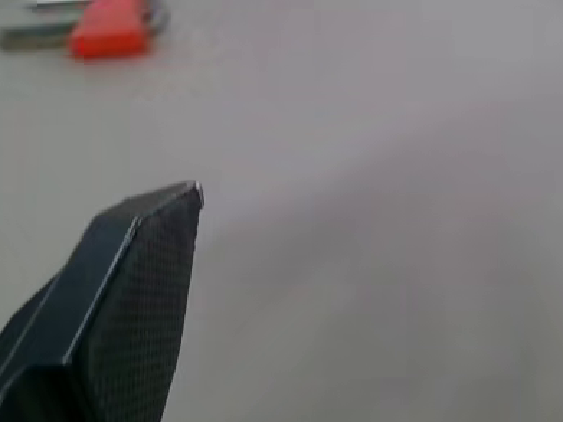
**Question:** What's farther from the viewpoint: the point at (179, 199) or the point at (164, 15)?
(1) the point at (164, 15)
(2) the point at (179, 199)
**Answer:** 1

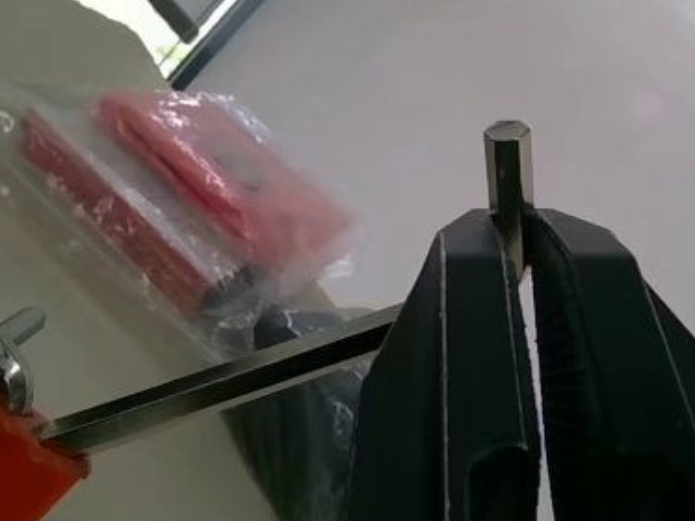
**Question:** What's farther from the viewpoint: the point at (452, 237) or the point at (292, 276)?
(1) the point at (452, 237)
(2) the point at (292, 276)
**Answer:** 2

